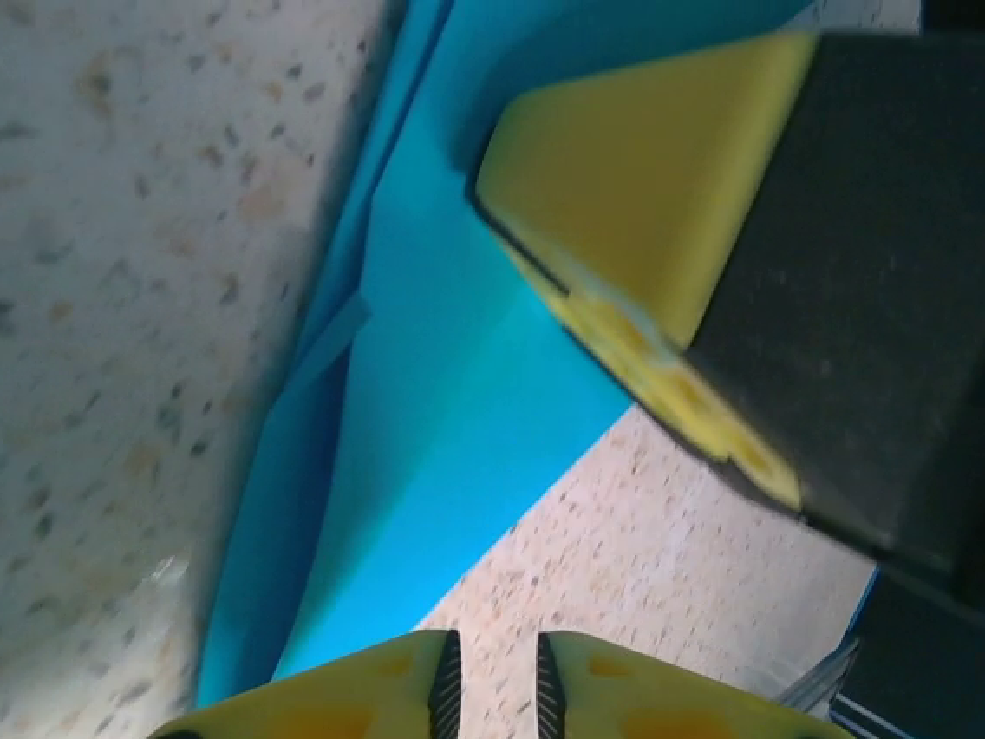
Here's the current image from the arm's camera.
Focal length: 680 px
on the wrist cam picture how far up or down is the teal paper seen at [476, 403] from where the fingers aim Up by 18 millimetres
remaining gripper advance to the teal paper seen at [476, 403]? 45 millimetres
